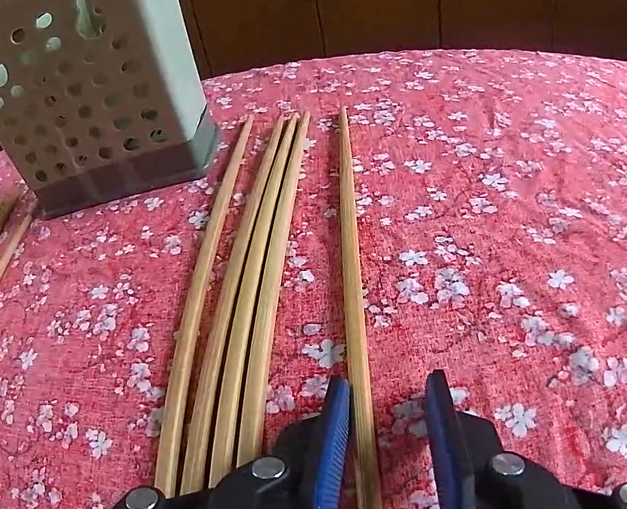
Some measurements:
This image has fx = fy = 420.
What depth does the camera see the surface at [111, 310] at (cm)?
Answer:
17.5
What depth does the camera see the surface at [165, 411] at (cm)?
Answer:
13.2
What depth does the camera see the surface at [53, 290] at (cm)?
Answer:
19.5
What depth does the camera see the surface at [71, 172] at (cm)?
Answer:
22.5
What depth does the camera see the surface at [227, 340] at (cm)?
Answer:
15.0
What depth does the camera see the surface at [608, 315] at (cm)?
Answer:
12.7
